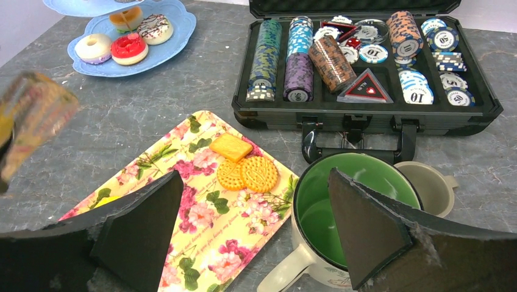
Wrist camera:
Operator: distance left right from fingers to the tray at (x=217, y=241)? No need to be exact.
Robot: left 4 centimeters
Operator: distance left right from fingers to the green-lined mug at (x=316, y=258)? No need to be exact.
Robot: right 5 centimeters
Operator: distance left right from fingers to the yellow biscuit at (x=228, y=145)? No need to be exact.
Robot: left 4 centimeters
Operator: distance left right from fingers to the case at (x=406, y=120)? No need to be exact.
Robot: right 19 centimeters
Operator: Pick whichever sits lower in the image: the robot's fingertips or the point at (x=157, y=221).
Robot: the point at (x=157, y=221)
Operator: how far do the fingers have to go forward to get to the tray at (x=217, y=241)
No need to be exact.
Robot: 3 centimeters
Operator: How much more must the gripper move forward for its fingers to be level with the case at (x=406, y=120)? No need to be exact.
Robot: 15 centimeters
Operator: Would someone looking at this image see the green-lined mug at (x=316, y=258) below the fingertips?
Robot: yes
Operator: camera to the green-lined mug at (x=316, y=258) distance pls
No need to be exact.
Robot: 20 centimeters
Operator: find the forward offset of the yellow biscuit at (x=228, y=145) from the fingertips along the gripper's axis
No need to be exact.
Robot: 15 centimeters
